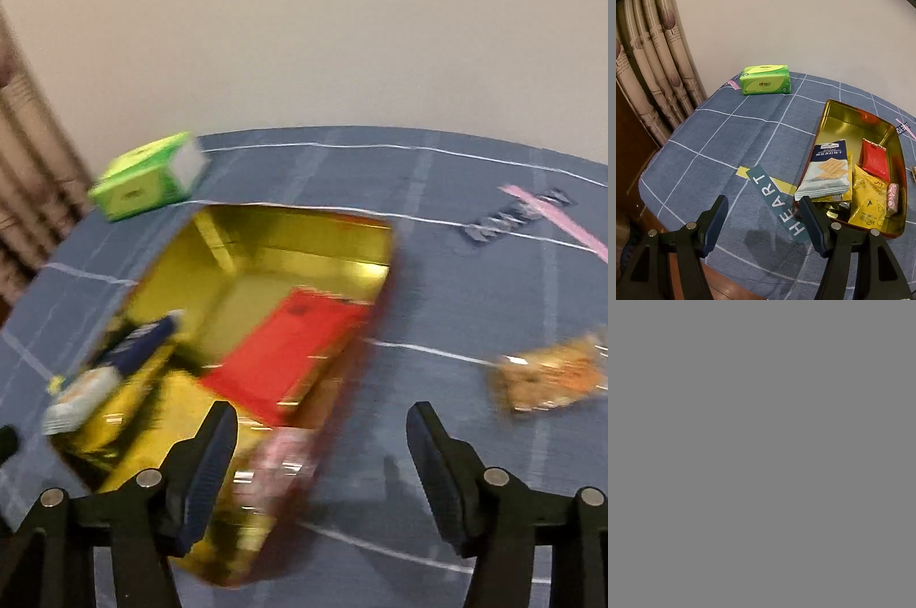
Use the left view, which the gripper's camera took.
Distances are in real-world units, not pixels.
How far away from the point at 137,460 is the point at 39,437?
17.7cm

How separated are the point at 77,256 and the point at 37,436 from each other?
258 mm

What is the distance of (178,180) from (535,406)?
0.41m

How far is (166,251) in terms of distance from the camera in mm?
267

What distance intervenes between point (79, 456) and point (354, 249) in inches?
9.48

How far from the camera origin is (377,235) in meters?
0.23

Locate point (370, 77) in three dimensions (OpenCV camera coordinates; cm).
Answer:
(7.7, -27.5, 35.7)

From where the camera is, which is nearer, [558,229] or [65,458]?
[65,458]

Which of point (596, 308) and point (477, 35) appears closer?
point (596, 308)

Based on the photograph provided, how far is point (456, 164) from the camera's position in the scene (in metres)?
0.32

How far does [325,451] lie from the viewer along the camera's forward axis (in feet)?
0.60

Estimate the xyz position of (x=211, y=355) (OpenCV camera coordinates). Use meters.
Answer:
(-0.068, 0.037, 0.251)

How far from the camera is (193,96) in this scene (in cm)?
47.9

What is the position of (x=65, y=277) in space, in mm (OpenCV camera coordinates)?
(-316, -38, 388)

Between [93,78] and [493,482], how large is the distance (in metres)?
0.81

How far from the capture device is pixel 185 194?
0.40 m

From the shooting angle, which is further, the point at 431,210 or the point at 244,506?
the point at 431,210

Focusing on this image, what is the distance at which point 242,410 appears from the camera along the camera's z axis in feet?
0.61

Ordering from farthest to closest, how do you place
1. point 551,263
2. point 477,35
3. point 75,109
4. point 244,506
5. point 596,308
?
1. point 75,109
2. point 477,35
3. point 551,263
4. point 596,308
5. point 244,506

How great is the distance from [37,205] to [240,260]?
0.75m

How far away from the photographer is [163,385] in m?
0.20

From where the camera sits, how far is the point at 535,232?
247mm

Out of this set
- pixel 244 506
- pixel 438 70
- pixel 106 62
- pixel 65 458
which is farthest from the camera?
pixel 106 62
